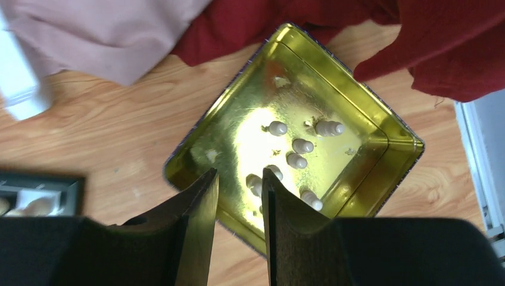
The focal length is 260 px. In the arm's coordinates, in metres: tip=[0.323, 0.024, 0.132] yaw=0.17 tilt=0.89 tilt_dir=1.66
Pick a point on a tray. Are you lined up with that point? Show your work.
Tray: at (293, 87)
Going straight down, the gripper lands at: (234, 162)
Gap right in the picture ≈ 0.061 m
Gap up in the picture ≈ 0.078 m
Picture right, in the arm's axes = (cos(yaw), sin(yaw)) = (cos(0.17), sin(0.17)) = (0.986, 0.169)
Picture up, in the arm's axes = (-sin(yaw), cos(yaw)) = (-0.169, 0.986)
Move = gap right · picture right + gap up · picture up = 0.061 · (0.986, 0.169) + 0.078 · (-0.169, 0.986) = (0.047, 0.087) m
New position = tip + move = (0.323, 0.024) + (0.047, 0.087) = (0.370, 0.111) m
Distance to move = √(0.047² + 0.087²) = 0.099 m
Lined up (within 0.02 m)? 0.099 ≥ 0.02, so no
